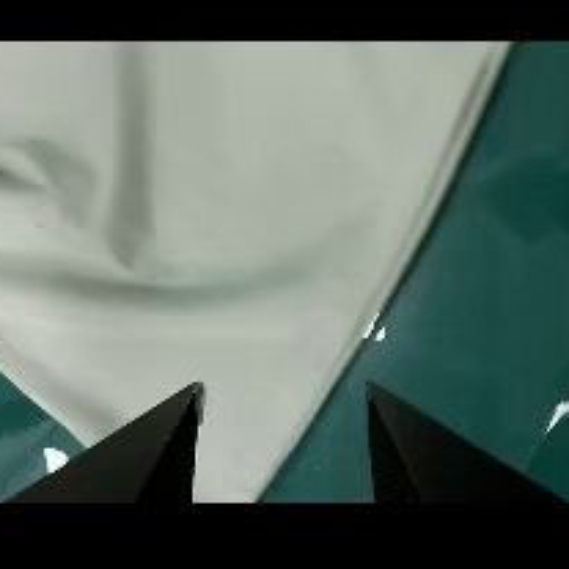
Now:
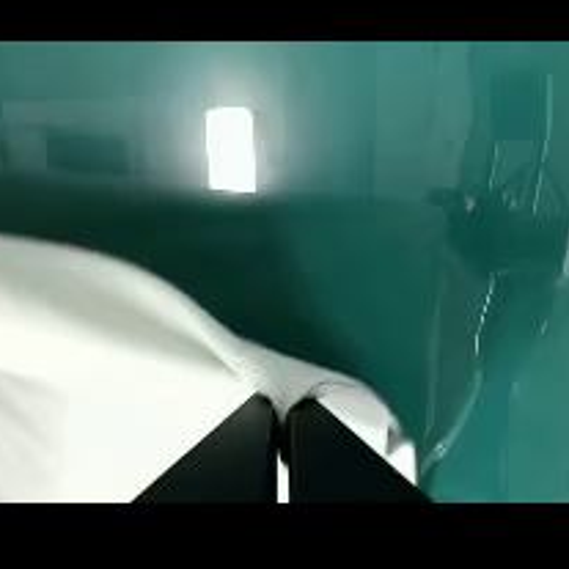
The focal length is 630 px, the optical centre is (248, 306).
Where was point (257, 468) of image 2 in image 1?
on the gripper
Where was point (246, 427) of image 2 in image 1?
on the gripper
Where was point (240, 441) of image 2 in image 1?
on the gripper
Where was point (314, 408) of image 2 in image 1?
on the gripper
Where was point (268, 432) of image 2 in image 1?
on the gripper
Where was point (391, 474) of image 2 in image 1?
on the gripper
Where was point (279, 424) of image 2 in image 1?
on the gripper
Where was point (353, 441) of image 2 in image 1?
on the gripper
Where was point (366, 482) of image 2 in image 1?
on the gripper
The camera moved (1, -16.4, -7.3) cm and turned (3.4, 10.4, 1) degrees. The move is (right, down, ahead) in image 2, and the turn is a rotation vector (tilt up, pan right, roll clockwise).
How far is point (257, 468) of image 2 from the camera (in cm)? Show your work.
Same point in image 1: it moves with the camera, so can't triangulate
Depth by eye ≈ 11.8 cm
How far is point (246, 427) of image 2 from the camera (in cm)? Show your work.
Same point in image 1: it moves with the camera, so can't triangulate
Depth by eye ≈ 13.4 cm
